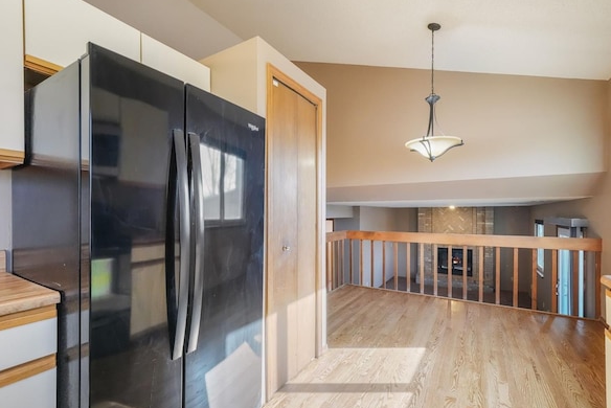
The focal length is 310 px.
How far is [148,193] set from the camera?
104 centimetres

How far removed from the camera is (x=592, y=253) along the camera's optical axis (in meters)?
3.39

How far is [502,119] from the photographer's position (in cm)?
370

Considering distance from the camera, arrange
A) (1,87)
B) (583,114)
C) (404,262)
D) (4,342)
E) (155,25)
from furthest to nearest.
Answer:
(404,262) → (583,114) → (155,25) → (1,87) → (4,342)

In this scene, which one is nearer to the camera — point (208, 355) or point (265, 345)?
point (208, 355)

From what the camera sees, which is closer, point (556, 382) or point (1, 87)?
point (1, 87)

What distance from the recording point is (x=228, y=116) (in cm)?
140

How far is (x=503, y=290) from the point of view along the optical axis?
7.83 m

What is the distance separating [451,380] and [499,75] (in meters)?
3.41

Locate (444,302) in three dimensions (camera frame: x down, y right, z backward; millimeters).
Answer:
(1193, 1665, -3692)

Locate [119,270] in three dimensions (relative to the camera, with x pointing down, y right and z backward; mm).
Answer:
(210, -586, -954)

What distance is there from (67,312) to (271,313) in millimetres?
1083

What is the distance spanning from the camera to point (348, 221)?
6.94 m

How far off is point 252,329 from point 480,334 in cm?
230

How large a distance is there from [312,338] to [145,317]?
159 cm

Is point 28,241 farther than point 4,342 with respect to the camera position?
Yes

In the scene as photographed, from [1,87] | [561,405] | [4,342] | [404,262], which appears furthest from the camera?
[404,262]

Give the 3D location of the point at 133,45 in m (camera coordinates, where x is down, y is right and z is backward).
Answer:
(-0.79, -0.86, -1.54)

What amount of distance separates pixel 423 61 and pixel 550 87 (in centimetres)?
139

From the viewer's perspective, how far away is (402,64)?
3778 mm

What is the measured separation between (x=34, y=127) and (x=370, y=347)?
2596 mm

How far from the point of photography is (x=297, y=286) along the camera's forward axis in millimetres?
2157

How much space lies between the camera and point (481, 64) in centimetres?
335
